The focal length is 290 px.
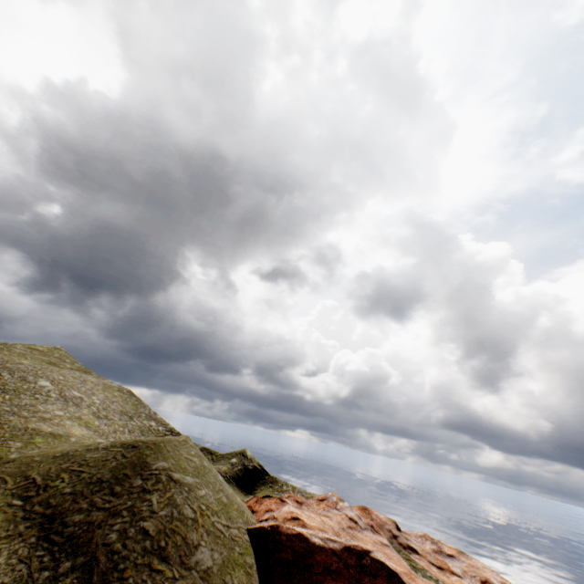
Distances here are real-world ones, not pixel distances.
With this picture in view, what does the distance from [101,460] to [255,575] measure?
13.8 metres

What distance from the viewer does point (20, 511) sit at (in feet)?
57.8

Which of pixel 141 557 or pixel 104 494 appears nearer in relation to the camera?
pixel 141 557

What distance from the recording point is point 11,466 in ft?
72.6

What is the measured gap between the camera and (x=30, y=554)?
606 inches

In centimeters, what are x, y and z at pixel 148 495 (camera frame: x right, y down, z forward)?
(-985, 1392, 2002)

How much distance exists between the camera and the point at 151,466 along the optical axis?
22.1 meters

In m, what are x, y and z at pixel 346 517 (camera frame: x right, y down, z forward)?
(5.70, 23.70, 30.64)

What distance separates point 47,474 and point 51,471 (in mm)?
284

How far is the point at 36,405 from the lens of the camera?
35875 millimetres

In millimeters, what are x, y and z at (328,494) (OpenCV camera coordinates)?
(4556, 24919, 36000)

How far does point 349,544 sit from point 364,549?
3.60 feet

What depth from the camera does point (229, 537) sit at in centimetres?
2088

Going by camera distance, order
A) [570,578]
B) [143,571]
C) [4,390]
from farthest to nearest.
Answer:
[570,578] → [4,390] → [143,571]

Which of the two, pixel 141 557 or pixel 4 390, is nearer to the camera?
pixel 141 557

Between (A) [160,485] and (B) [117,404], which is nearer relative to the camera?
(A) [160,485]

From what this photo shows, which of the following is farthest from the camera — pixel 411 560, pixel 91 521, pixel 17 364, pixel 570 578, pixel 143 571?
pixel 570 578

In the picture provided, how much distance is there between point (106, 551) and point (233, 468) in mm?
27557

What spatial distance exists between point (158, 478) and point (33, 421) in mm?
20833

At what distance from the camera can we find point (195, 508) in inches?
814

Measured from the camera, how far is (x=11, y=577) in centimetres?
1424

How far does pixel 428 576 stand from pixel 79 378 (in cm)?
5771

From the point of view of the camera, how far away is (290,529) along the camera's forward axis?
74.7ft
